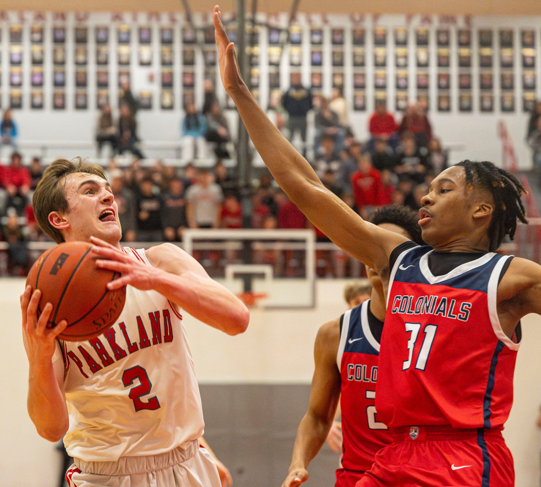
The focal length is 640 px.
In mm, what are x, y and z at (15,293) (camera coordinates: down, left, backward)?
(676, 3434, -8570)

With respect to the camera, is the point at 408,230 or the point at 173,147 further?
the point at 173,147

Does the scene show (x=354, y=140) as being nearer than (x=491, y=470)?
No

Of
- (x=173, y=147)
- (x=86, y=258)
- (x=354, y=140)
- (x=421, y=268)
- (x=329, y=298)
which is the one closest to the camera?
(x=86, y=258)

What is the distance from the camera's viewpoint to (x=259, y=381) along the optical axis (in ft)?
21.4

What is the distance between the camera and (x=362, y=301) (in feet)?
11.9

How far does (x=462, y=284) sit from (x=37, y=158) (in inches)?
452

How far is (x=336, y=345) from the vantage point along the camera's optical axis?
2803 mm

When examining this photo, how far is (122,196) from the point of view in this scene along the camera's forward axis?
9.83 m

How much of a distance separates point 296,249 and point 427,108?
981cm

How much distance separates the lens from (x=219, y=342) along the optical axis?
7441 millimetres

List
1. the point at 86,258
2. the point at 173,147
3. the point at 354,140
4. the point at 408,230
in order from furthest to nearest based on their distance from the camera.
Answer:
the point at 173,147 → the point at 354,140 → the point at 408,230 → the point at 86,258

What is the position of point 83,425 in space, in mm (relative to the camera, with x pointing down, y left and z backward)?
(660, 678, -2303)

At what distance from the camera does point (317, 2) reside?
481 inches

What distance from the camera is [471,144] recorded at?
16.8 meters

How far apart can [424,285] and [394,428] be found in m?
0.50

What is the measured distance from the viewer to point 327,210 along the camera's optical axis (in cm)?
238

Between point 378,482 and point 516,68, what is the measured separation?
1690 cm

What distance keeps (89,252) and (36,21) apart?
17.3 m

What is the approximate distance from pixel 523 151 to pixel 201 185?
990cm

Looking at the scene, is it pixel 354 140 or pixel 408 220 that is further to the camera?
pixel 354 140

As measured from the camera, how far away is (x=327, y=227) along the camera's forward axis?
7.82ft

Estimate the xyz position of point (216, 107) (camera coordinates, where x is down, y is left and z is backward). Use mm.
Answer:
(-2726, 1085, -12734)
